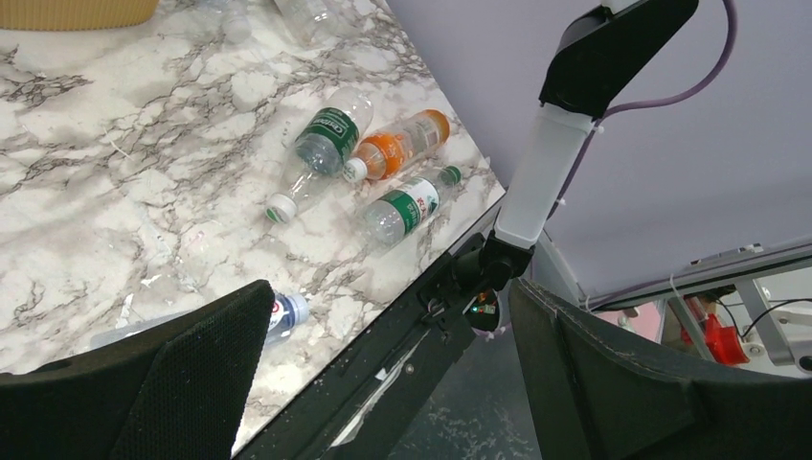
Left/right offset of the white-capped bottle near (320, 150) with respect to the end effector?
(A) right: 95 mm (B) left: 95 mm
(B)
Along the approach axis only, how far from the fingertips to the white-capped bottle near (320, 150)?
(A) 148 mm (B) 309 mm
(B)
